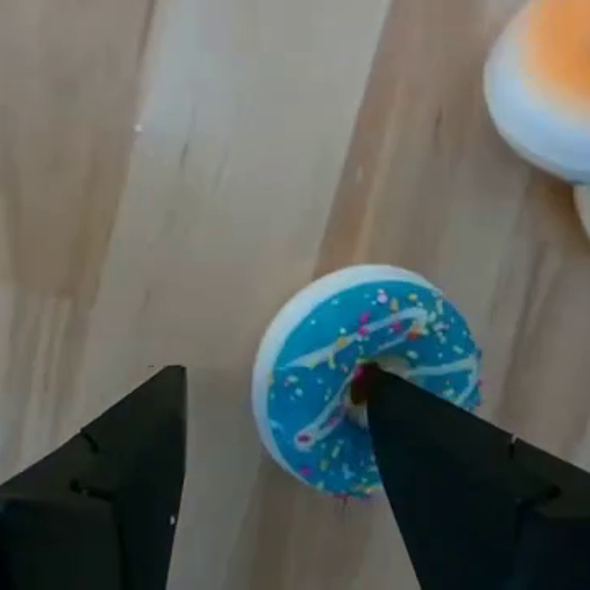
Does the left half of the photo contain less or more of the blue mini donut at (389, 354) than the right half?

less

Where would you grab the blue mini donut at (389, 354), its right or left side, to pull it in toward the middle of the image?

left

